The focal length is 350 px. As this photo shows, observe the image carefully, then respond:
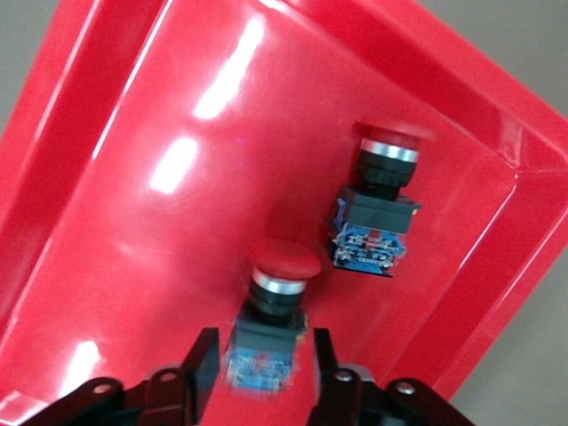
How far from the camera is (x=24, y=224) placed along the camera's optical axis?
16.5 cm

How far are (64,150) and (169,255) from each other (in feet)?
0.24

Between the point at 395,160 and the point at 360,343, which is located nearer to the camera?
the point at 395,160

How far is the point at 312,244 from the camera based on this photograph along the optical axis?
196 mm

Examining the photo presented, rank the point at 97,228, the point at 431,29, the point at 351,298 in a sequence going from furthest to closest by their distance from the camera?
the point at 351,298, the point at 97,228, the point at 431,29

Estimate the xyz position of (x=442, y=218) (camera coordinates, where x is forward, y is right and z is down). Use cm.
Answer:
(20.1, 9.1, 0.1)

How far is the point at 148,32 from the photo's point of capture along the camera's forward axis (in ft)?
0.54

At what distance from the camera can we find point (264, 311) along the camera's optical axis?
0.573 feet

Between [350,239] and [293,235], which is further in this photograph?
[293,235]

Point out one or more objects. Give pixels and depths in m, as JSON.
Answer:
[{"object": "red tray", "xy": [107, 230], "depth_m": 0.183}, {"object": "red button", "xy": [271, 319], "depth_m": 0.176}]

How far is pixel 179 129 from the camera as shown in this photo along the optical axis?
175 mm

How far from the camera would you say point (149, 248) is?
0.616 ft

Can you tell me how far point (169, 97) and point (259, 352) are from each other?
0.448 ft

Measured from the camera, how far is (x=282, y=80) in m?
0.17

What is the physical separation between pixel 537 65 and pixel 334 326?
0.19m

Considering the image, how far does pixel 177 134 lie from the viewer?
176mm

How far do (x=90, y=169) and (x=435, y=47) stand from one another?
0.18 m

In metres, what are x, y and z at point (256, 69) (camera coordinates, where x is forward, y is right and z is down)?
(0.173, -0.015, -0.074)
